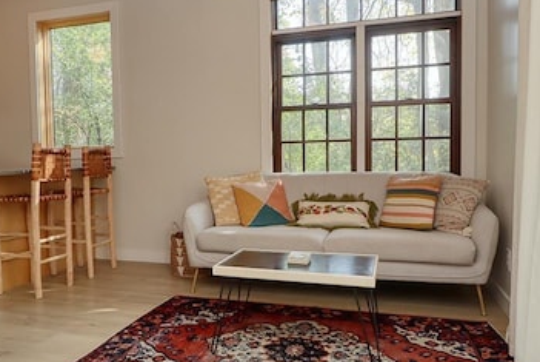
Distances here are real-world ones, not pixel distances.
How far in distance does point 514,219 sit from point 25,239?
3471mm

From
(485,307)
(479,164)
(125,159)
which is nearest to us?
(485,307)

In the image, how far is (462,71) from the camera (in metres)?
3.58

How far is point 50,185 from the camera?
146 inches

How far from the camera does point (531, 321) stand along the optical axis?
188cm

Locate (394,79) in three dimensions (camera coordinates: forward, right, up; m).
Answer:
(3.81, 1.01, 0.84)

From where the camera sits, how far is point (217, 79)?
159 inches

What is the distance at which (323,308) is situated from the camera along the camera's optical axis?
2924 mm

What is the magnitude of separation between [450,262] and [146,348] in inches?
73.3

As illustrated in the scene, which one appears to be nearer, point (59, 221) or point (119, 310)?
point (119, 310)

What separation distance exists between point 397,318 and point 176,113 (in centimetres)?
260

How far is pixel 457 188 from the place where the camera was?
3.18m

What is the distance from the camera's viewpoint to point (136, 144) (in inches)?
167

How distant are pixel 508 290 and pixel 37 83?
14.9ft

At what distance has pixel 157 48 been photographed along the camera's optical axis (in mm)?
4157

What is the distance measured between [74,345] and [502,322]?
2420 mm

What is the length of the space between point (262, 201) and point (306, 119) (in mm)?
939

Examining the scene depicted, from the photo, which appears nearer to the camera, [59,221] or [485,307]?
[485,307]

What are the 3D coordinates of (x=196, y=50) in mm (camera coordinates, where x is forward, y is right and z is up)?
(4073, -691, 1196)

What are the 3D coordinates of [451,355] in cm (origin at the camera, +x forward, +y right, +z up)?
(224, 88, -85)

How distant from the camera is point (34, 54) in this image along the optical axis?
449 centimetres

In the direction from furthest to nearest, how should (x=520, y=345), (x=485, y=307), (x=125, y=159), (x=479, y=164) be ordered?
(x=125, y=159) → (x=479, y=164) → (x=485, y=307) → (x=520, y=345)

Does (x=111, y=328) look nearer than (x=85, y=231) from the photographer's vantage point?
Yes
